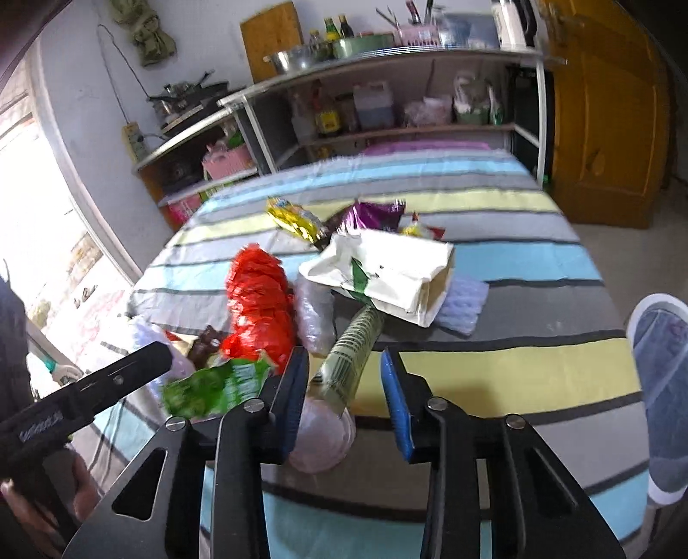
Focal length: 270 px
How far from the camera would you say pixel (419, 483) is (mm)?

104mm or so.

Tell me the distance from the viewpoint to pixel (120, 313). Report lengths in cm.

Depth: 28.9cm.

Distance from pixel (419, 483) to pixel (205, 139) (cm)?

Estimated: 133.0cm.

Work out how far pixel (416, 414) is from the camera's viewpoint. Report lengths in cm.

Depth: 7.3cm.

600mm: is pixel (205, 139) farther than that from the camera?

Yep.

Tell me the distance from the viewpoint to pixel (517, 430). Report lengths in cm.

About 5.9cm from the camera.

